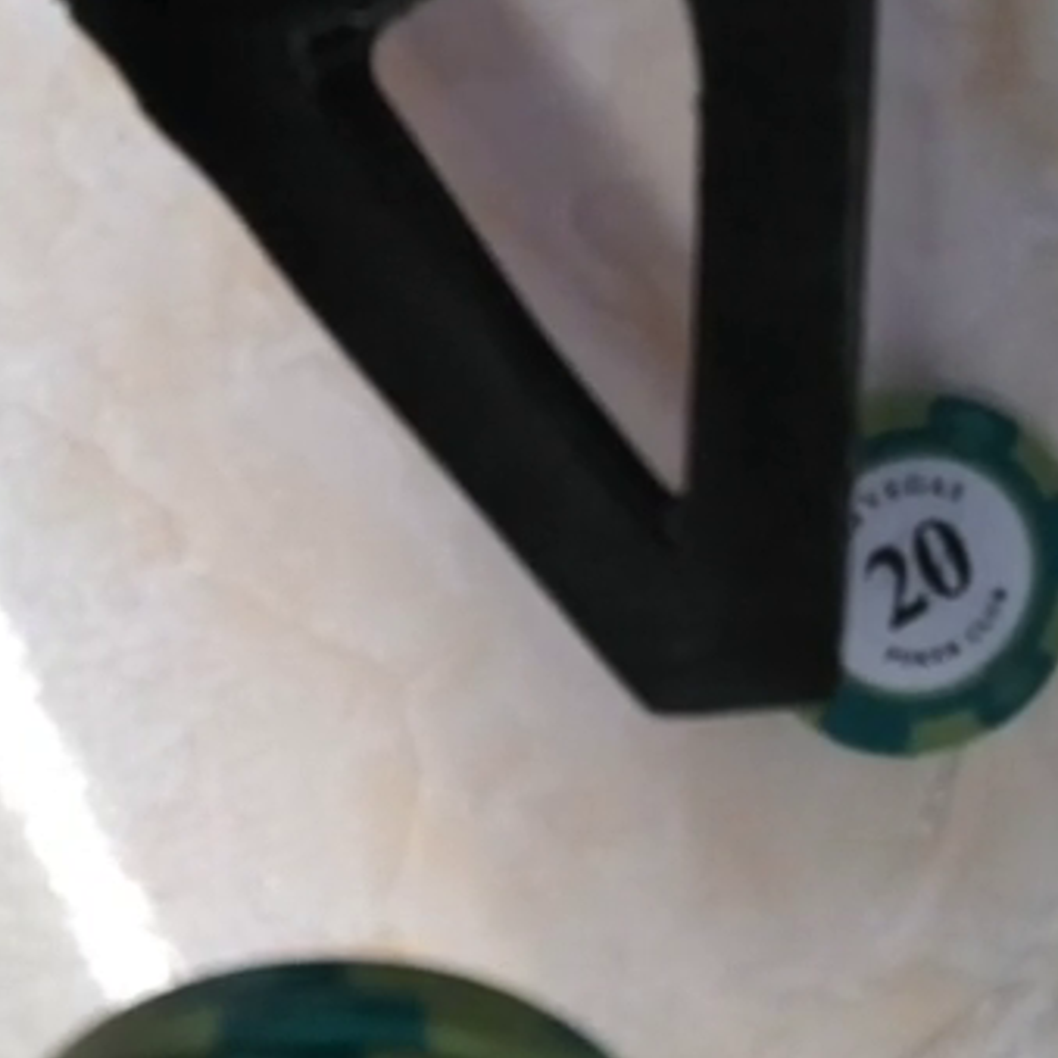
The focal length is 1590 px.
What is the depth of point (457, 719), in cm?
17.8
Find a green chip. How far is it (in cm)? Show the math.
Pixel: (965, 588)
Opposite edges: (938, 751), (990, 411)
Size in pixels = sqrt((990 - 938)^2 + (751 - 411)^2) = 344 px
True size: about 3.8 cm
Distance from the camera = focal length * true size / size in pixels = 1590 * 3.8 / 344 = 17.6 cm
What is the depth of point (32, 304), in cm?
17.4
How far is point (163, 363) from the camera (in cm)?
17.4
